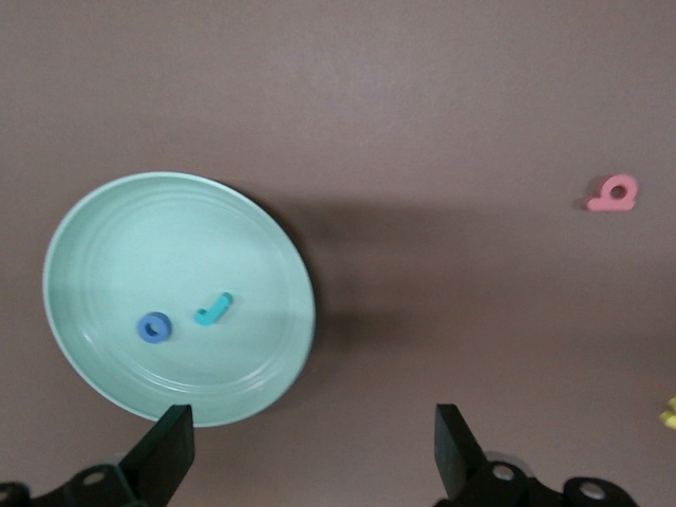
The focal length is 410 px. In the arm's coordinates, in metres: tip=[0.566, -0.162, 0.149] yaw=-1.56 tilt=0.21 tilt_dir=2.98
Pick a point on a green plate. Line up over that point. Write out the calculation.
Green plate: pixel (127, 227)
Where the gripper would land: (334, 279)
Gap right in the picture ≈ -0.152 m
Gap up in the picture ≈ 0.045 m
Picture right, in the arm's axes = (cos(yaw), sin(yaw)) = (cos(-1.56), sin(-1.56)) = (0.011, -1.000)
Picture up, in the arm's axes = (-sin(yaw), cos(yaw)) = (1.000, 0.011)
Move = gap right × picture right + gap up × picture up = -0.152 × (0.011, -1.000) + 0.045 × (1.000, 0.011) = (0.043, 0.152) m
Target = tip + move = (0.566, -0.162) + (0.043, 0.152) = (0.609, -0.010) m
Distance to move = √(0.043² + 0.152²) = 0.158 m
Lined up before the move (within 0.02 m)? 0.158 ≥ 0.02, so no
